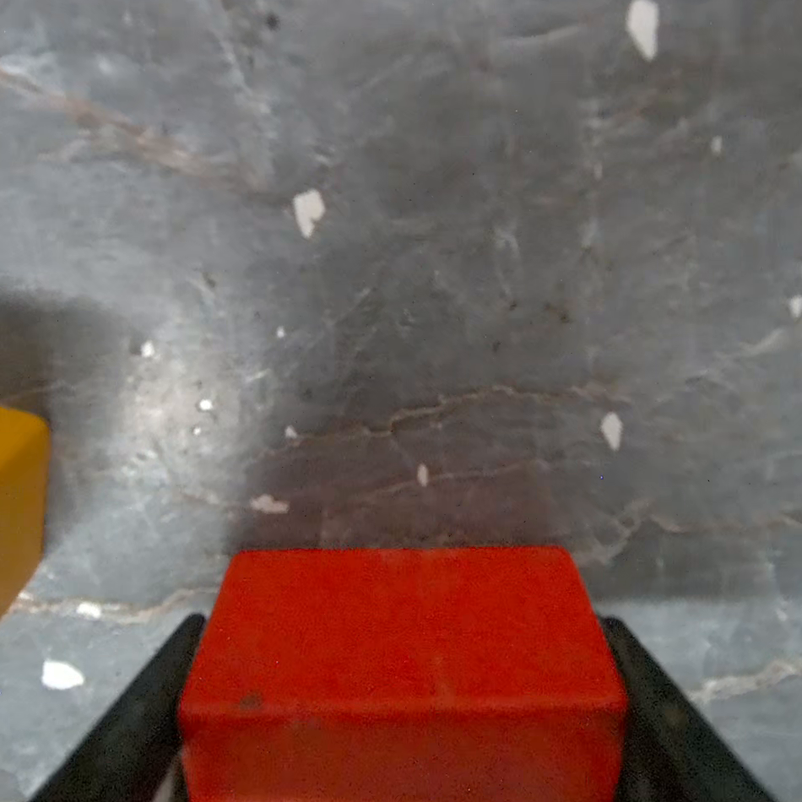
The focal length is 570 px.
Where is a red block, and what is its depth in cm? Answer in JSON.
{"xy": [405, 688], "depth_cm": 7.4}
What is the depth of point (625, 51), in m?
0.076
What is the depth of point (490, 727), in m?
0.073
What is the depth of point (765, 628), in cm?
11.0
